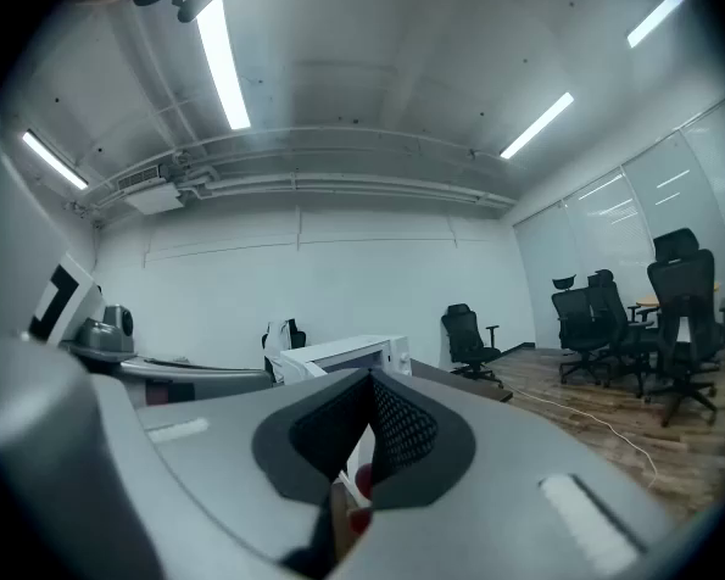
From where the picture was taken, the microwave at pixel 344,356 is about 0.6m away.
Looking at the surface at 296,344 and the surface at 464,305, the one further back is the surface at 464,305.
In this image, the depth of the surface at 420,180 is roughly 2.1m.
